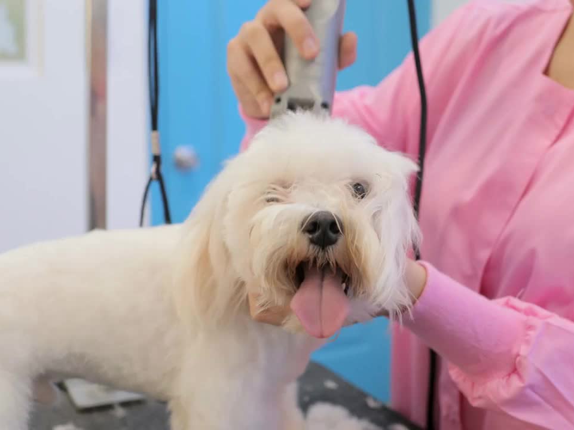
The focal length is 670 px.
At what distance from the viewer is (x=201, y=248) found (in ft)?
2.35

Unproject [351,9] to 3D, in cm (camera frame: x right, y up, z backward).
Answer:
(22, 70, -224)

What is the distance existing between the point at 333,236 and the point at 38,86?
145 centimetres

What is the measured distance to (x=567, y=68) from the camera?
3.03 feet

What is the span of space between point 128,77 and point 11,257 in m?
1.22

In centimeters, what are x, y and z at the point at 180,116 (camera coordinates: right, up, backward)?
(-33, 30, -206)

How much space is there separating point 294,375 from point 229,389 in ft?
0.29

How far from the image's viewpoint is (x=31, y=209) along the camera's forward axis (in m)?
1.83

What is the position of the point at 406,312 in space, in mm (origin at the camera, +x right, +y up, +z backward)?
(128, -105, -713)

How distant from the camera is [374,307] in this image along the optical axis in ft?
2.08

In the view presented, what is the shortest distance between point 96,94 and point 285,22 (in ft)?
1.54

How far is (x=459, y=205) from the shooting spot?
0.91m

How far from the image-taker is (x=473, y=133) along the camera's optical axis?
933 mm

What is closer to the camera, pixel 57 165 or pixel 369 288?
pixel 369 288

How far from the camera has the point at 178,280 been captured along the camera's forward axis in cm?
74

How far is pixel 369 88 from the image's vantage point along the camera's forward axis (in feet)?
3.86

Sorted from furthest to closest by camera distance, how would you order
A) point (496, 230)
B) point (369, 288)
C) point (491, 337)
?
1. point (496, 230)
2. point (491, 337)
3. point (369, 288)

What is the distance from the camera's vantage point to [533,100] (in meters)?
0.90

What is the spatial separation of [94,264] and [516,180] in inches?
21.5

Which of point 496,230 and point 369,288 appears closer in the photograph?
point 369,288

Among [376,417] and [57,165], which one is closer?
[376,417]

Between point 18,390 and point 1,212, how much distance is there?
3.70 feet

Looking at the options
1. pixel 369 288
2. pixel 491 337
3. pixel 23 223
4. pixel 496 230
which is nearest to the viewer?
pixel 369 288
